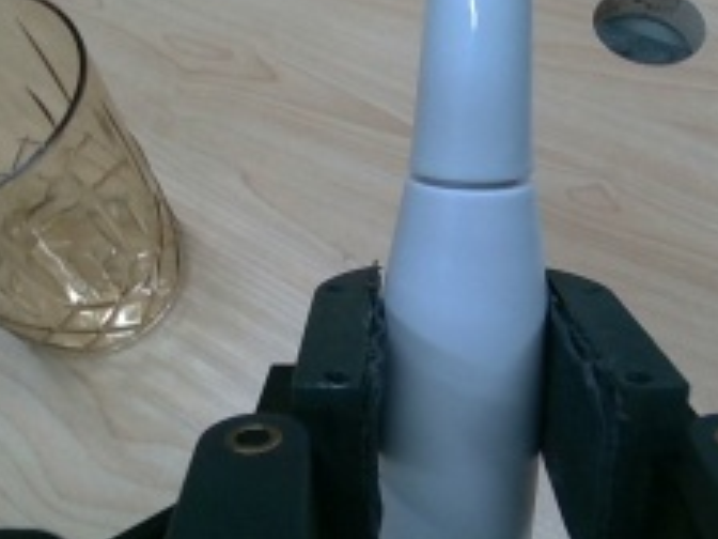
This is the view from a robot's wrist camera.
Query: Depth reading at the spot at pixel [681, 351] (cm)? Answer in JSON.
Result: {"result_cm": 23.8}
Query: Depth reading at the spot at pixel [591, 107] (cm)? Answer in JSON.
Result: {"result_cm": 28.9}
Query: Depth reading at the spot at pixel [11, 521] (cm)? Answer in JSON.
Result: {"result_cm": 23.1}
Query: Depth reading at the spot at pixel [277, 97] (cm)? Answer in JSON.
Result: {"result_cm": 30.2}
Query: Depth reading at the spot at pixel [100, 325] (cm)? Answer in JSON.
Result: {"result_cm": 23.5}
Query: Depth reading at the spot at pixel [190, 405] (cm)? Answer in JSON.
Result: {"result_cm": 24.4}
